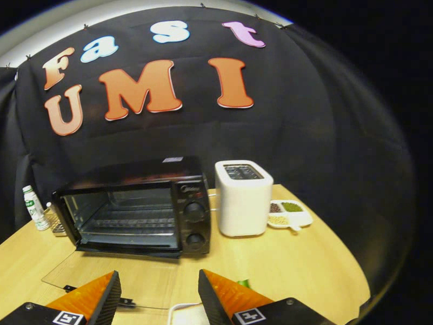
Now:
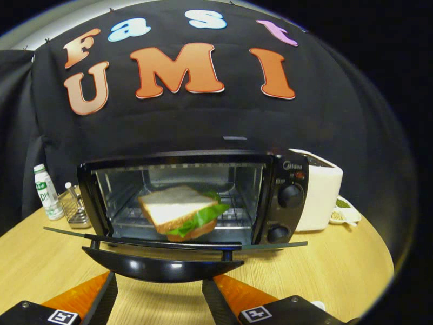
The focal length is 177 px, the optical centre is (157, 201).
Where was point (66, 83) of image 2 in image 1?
[46, 104]
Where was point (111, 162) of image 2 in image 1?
[72, 190]
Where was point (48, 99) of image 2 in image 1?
[32, 121]
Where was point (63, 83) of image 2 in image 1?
[44, 104]
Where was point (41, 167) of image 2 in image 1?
[28, 188]
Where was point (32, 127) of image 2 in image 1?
[20, 146]
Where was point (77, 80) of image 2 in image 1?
[55, 102]
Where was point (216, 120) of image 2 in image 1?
[175, 137]
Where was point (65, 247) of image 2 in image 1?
[49, 253]
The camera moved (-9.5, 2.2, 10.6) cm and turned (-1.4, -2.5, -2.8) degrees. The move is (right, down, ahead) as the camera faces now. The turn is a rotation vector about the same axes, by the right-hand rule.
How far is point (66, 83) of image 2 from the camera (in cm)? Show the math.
Same point in image 1: (46, 104)
Lens distortion: too large to triangulate
Depth ≈ 57.7 cm
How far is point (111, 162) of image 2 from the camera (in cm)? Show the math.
Same point in image 1: (72, 190)
Lens distortion: too large to triangulate
Depth ≈ 22.7 cm
